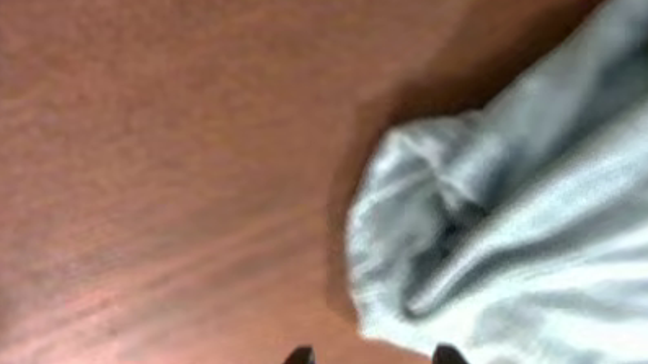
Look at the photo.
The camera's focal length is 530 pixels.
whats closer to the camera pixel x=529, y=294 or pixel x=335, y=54 Pixel x=335, y=54.
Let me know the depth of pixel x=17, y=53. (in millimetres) 161mm.
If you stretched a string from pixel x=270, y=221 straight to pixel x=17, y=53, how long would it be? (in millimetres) 89mm.
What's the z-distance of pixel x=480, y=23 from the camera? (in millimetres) 172mm.
